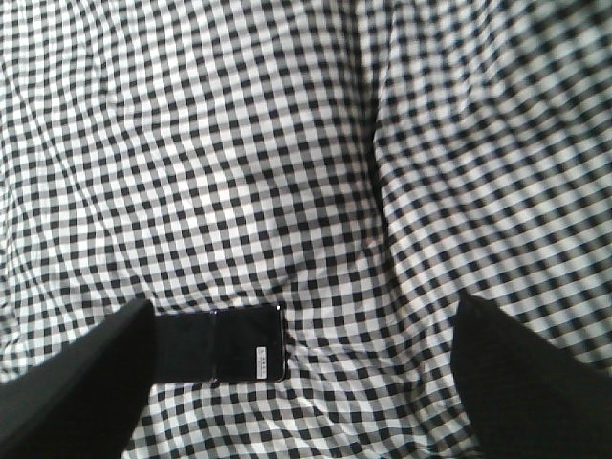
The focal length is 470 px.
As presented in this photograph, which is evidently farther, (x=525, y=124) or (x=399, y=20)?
(x=399, y=20)

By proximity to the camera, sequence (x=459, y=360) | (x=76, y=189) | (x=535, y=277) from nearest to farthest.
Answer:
(x=459, y=360), (x=535, y=277), (x=76, y=189)

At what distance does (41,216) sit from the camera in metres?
0.564

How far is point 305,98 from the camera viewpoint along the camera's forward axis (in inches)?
18.88

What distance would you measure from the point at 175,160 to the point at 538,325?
1.302ft

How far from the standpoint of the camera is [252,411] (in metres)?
0.483

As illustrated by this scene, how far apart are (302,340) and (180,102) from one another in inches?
11.19

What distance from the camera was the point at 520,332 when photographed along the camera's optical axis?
0.325 feet

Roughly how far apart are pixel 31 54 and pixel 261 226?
0.396 m

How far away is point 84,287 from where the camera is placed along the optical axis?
0.542 metres

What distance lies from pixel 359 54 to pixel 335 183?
0.161 meters

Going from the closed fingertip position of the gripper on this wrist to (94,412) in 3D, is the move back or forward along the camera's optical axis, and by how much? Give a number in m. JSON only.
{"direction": "back", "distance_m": 0.033}

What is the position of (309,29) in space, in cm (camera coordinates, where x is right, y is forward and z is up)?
(0.2, 49.5, 19.5)

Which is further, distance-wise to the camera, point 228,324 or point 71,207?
point 71,207

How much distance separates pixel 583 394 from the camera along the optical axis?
7.6 cm

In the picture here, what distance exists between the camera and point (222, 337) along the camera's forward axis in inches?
20.16

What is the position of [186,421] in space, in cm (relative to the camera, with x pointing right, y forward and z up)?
(-12.6, 50.0, -21.6)

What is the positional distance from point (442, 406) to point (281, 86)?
1.166 ft

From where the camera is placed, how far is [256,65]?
492mm

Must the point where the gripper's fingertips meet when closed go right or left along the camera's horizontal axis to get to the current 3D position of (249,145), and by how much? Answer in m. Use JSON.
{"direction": "left", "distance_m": 0.059}

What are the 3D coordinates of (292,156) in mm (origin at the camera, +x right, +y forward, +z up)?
(-15, 474, 60)

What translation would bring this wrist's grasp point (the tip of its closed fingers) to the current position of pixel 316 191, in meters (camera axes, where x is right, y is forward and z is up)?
(0.009, 0.348, 0.054)

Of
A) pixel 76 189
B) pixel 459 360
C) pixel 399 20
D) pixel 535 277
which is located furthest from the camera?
pixel 76 189

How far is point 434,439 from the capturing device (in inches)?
17.98

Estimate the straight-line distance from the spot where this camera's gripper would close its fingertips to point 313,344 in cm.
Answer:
37.4

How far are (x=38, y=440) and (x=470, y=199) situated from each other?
1.568ft

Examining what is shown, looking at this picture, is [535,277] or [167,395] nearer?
[535,277]
